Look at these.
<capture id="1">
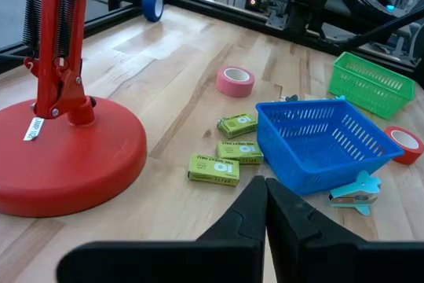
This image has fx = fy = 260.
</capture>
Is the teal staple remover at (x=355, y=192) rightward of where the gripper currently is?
yes
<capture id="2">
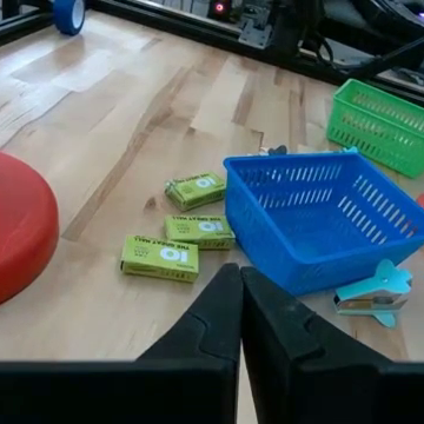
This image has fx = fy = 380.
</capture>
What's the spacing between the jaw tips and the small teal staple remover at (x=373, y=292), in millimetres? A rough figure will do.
242
